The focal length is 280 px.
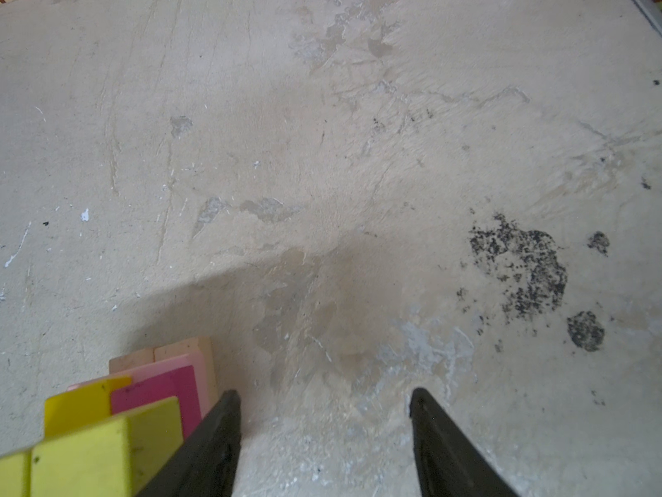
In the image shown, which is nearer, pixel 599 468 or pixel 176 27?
pixel 599 468

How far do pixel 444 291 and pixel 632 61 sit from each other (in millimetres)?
201

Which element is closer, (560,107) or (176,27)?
(560,107)

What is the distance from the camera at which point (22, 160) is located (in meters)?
0.199

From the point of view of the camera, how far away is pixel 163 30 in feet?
0.738

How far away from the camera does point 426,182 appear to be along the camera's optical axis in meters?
0.178

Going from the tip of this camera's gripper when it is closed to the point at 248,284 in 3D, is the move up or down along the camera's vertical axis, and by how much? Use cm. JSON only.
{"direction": "up", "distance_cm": 3.0}

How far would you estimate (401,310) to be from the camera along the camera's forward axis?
0.159 meters

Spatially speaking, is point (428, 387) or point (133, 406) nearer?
point (133, 406)

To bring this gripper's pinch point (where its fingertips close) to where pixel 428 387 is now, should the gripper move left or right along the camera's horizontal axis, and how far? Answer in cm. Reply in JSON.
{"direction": "right", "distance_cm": 5.4}

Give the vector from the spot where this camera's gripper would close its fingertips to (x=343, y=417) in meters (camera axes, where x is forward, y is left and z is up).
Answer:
(0.052, -0.010, -0.032)

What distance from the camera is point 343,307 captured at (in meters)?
0.161

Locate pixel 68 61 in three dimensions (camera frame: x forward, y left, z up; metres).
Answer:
(0.222, 0.215, 0.144)

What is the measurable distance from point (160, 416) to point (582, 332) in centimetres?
20.1

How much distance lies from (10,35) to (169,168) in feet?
0.689

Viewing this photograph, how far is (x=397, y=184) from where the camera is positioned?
0.179 metres

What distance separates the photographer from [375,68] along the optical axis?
0.666 feet

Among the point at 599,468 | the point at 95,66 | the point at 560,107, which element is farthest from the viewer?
the point at 95,66

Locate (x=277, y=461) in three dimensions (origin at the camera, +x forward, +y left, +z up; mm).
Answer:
(143, 27, -102)

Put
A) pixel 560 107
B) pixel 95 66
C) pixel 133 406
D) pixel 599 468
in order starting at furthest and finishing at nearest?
1. pixel 95 66
2. pixel 560 107
3. pixel 599 468
4. pixel 133 406

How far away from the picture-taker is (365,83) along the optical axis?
0.656 ft

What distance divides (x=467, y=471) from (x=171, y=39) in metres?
0.304

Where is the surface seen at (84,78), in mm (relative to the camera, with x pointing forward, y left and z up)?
(216, 196, 127)

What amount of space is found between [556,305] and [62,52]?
397 mm

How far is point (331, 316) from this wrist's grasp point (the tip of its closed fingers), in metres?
0.067

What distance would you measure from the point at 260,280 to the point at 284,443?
0.082 m

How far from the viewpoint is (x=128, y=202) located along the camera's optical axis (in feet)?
0.608
